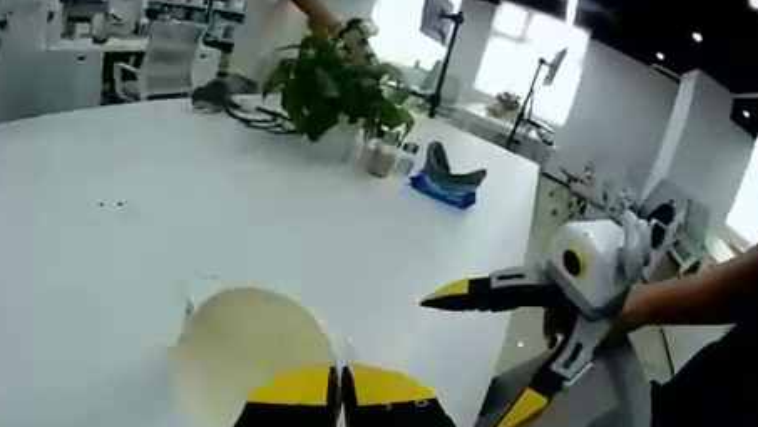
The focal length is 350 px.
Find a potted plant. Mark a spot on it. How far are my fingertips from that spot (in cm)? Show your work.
Where the fingertips would meet: at (329, 335), depth ≈ 12.4 cm
Potted plant: at (333, 89), depth ≈ 79.5 cm
Ahead = object depth − fingertip depth = 79.5 − 12.4 = 67.1 cm
Right of the fingertips ≈ -0.2 cm
Down from the fingertips ≈ -30.2 cm
Total distance = √(ahead² + right² + down²) = √(67.1² + (-0.2)² + (-30.2)²) = 73.6 cm
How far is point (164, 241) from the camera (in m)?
0.471
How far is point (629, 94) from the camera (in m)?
3.833
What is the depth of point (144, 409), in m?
0.247
